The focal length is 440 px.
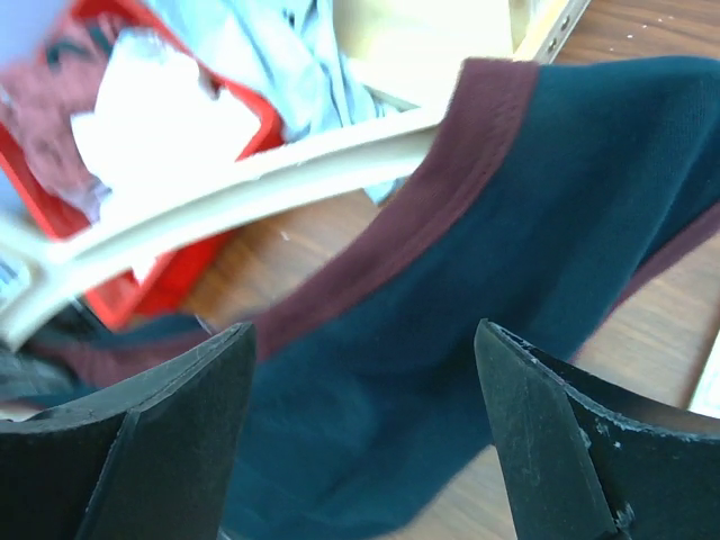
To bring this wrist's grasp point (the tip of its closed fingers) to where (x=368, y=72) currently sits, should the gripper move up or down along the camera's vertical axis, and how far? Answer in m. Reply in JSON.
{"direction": "up", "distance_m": 0.222}

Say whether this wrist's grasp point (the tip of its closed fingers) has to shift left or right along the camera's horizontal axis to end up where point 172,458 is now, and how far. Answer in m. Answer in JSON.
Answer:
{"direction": "left", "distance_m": 0.037}

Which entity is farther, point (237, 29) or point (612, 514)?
point (237, 29)

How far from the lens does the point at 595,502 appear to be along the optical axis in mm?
70

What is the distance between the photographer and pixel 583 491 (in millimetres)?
74

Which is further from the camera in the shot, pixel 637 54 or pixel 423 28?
pixel 423 28

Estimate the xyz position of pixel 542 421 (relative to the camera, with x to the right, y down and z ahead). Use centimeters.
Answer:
(3.6, 3.0, 9.1)

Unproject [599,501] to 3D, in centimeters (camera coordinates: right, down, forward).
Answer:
(3.6, 3.6, 6.9)

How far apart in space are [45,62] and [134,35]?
0.476 feet

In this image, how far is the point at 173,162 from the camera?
18.69 inches

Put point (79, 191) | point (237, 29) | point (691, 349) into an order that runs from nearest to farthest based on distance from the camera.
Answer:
1. point (691, 349)
2. point (237, 29)
3. point (79, 191)

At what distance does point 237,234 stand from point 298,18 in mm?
245

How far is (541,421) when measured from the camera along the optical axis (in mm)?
92

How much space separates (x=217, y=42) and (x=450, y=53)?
246 millimetres

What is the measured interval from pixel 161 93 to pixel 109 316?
254 millimetres

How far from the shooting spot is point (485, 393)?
0.135 metres

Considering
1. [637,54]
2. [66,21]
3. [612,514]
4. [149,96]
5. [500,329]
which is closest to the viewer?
[612,514]

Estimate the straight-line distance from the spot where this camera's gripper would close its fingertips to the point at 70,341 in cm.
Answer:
15.8

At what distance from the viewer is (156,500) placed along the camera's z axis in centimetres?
7.9

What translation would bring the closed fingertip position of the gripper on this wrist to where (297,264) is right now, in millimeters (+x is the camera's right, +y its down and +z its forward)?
(-77, -31, 339)

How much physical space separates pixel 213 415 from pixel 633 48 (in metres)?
0.473

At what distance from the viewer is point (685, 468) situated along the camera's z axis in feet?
0.169

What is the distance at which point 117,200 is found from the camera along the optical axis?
1.814 feet

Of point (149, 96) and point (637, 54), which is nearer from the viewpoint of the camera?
point (637, 54)

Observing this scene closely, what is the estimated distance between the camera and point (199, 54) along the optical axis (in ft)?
1.535

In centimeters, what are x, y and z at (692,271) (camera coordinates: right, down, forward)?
(25.9, -0.4, 35.0)

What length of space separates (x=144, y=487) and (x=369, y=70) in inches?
17.32
